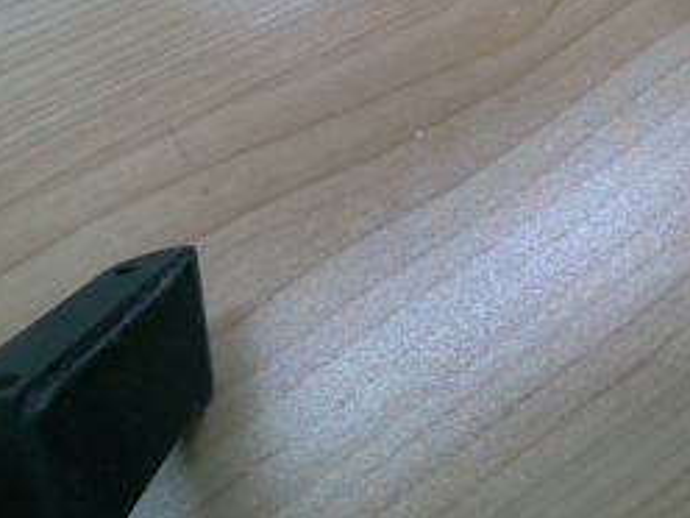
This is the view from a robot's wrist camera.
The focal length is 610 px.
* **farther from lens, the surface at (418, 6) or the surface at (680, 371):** The surface at (418, 6).
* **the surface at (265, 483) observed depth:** 9cm.
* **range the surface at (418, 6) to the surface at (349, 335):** 8cm.
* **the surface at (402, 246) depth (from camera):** 11cm.
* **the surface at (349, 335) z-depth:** 10cm.
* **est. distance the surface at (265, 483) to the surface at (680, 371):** 7cm.
